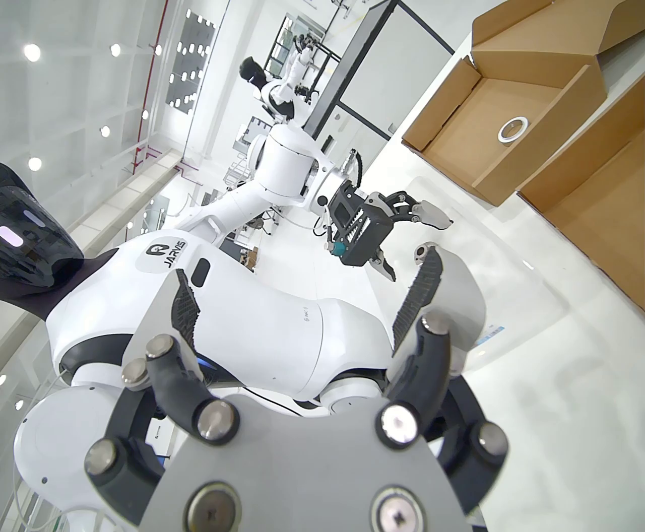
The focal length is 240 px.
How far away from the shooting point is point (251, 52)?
17.852ft

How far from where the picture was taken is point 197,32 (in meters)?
5.054

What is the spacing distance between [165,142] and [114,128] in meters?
1.557

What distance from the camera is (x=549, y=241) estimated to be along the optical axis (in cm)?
29.8

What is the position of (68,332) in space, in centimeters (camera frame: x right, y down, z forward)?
(-33.3, 10.6, 32.5)

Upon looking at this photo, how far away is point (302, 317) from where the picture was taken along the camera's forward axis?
1.632 feet

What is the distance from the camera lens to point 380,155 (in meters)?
0.813

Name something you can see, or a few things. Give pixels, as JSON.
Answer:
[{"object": "white ring", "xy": [513, 128]}]

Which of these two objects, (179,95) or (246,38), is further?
(179,95)

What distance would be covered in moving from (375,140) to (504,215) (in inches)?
30.20

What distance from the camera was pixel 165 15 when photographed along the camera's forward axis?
14.844ft

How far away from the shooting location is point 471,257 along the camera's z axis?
39.1 cm

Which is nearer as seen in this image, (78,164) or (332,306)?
(332,306)

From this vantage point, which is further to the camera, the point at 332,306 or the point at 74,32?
the point at 74,32

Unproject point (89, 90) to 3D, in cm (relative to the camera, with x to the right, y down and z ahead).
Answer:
(-367.9, -281.7, 386.7)

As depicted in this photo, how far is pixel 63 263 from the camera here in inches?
15.75

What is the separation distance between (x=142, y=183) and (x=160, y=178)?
43.3 cm

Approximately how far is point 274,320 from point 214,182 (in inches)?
271.77
